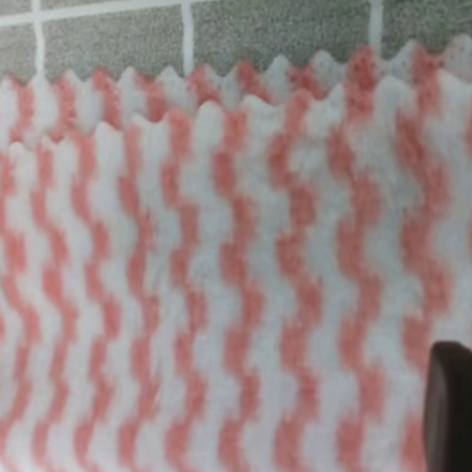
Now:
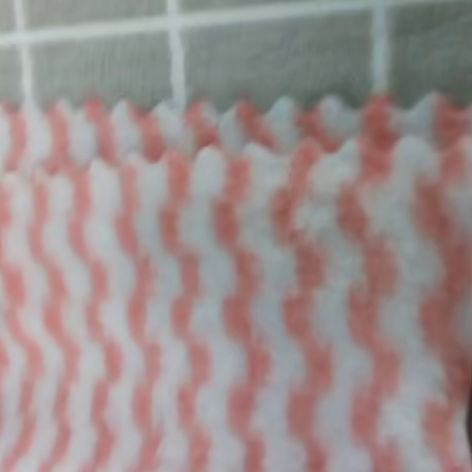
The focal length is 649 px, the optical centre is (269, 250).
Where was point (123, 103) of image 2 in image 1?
[130, 69]
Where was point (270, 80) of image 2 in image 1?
[275, 48]
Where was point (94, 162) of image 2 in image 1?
[99, 126]
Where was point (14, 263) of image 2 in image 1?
[15, 232]
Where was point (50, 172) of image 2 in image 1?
[56, 140]
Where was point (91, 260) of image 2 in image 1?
[94, 224]
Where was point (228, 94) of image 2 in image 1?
[235, 62]
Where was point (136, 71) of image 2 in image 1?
[148, 43]
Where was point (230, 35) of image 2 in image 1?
[239, 9]
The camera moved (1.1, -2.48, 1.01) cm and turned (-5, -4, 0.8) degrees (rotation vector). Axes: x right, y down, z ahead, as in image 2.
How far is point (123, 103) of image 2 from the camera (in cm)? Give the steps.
In image 1: (130, 69)
Lens distortion: small
Corrected for the turn = (130, 69) rotated by (5, 4, -0.8) degrees = (171, 11)
Shift in y = 11 - 103 = -92 px
Pixels from centre = 11 - 250 = -239 px
Depth = (focal length * move down - pixels from centre * move ahead) / shift = (649 * (-2.48) - (-239) * 1.01) / (-92) = (-1609.52 - (-241.39)) / (-92) = -1368.13 / (-92) = 14.9 cm
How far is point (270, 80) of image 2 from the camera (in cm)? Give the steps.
In image 1: (275, 48)
Lens distortion: small
Corrected for the turn = (275, 48) rotated by (5, 4, -0.8) degrees = (318, -17)
Shift in y = -17 - 80 = -97 px
Pixels from centre = -17 - 250 = -267 px
Depth = (focal length * move down - pixels from centre * move ahead) / shift = (649 * (-2.48) - (-267) * 1.01) / (-97) = (-1609.52 - (-269.67)) / (-97) = -1339.85 / (-97) = 13.8 cm
